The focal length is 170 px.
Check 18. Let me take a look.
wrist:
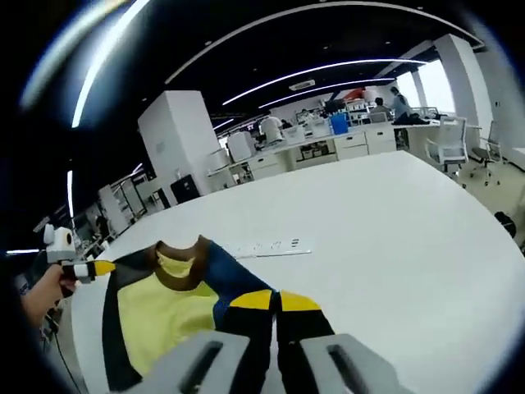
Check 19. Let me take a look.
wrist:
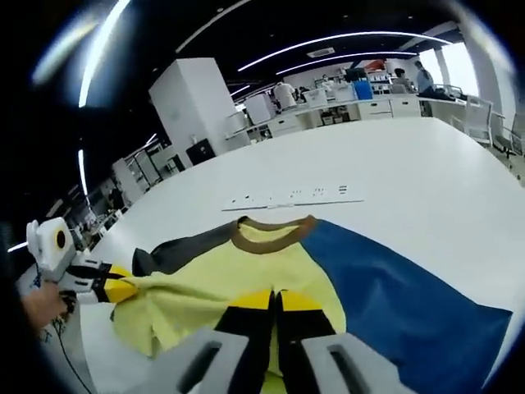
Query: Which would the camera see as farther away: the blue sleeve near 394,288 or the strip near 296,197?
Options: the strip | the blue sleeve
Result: the strip
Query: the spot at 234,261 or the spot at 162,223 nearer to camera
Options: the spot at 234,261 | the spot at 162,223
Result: the spot at 234,261
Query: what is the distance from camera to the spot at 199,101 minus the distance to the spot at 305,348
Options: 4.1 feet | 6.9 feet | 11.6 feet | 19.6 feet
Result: 6.9 feet
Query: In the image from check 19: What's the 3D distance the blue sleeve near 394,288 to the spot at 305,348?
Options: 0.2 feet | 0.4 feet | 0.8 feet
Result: 0.4 feet
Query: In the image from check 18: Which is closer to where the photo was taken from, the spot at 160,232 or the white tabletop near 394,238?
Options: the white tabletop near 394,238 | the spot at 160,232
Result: the white tabletop near 394,238
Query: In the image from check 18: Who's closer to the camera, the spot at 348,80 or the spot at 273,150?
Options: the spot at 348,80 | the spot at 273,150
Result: the spot at 273,150
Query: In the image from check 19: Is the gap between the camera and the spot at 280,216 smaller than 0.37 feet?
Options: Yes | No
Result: No
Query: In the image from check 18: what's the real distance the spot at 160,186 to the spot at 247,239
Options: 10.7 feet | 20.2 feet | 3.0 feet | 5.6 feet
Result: 10.7 feet
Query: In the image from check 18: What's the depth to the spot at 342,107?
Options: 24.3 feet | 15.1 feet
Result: 15.1 feet
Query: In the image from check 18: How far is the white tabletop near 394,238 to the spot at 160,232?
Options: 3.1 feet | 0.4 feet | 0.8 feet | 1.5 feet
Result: 3.1 feet
